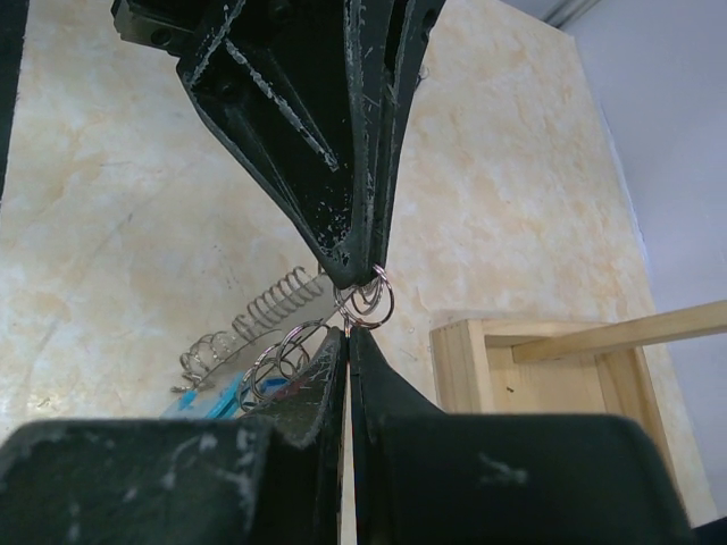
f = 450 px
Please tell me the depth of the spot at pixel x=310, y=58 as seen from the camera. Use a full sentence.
The spot at pixel x=310, y=58 appears at a camera distance of 0.123 m.
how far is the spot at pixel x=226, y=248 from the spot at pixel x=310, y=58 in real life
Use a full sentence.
The direct distance between the spot at pixel x=310, y=58 and the spot at pixel x=226, y=248 works out to 0.226 m.
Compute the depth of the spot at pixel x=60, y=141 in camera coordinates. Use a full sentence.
The spot at pixel x=60, y=141 lies at roughly 0.294 m from the camera.
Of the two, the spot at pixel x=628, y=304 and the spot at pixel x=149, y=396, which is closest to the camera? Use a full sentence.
The spot at pixel x=628, y=304 and the spot at pixel x=149, y=396 differ in depth, and the closer of them is the spot at pixel x=149, y=396.
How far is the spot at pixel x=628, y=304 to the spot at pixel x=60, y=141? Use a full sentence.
A string stretched from the spot at pixel x=628, y=304 to the spot at pixel x=60, y=141 would measure 0.617 m.
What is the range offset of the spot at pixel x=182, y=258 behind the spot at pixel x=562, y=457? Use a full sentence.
Subtracting the depth of the spot at pixel x=562, y=457 from that of the spot at pixel x=182, y=258 gives 0.277 m.
